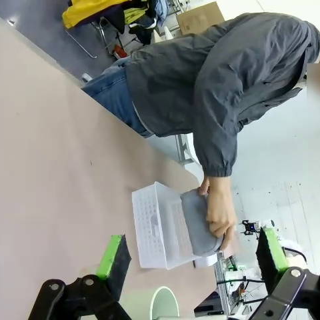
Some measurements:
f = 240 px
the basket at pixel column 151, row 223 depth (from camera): 56 centimetres
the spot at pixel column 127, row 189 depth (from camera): 60 centimetres
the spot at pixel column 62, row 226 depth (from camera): 37 centimetres
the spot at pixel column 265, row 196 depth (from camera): 342 centimetres
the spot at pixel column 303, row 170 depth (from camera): 326 centimetres
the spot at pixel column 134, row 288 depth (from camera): 49 centimetres
